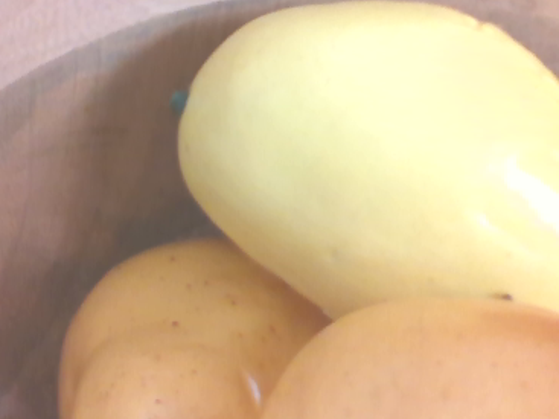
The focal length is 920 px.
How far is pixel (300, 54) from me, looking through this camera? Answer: 16.5 centimetres
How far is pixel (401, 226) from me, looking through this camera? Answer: 15.8 centimetres
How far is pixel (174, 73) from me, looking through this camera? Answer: 19.2 centimetres
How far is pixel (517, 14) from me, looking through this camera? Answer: 18.1 centimetres
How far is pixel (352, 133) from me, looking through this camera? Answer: 16.0 centimetres
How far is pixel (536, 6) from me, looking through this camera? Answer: 17.9 centimetres
